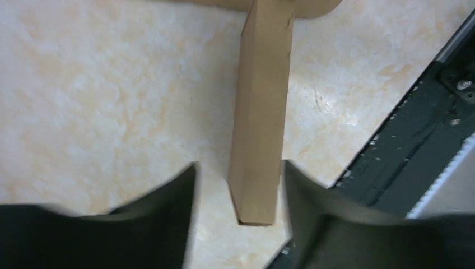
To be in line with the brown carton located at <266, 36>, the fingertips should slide 2 cm right.
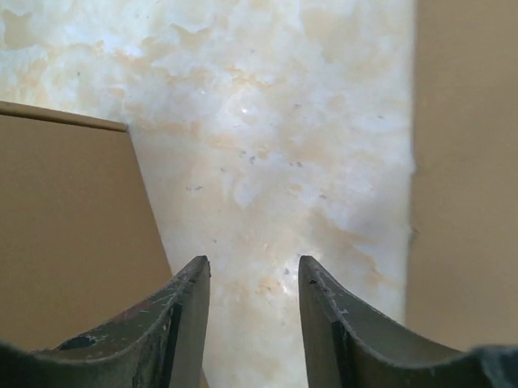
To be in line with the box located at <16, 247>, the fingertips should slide 10 cm left.
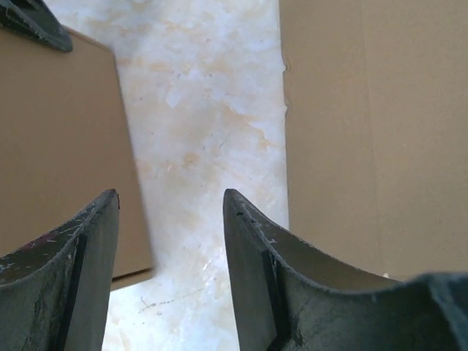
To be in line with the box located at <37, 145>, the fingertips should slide 9 cm left.
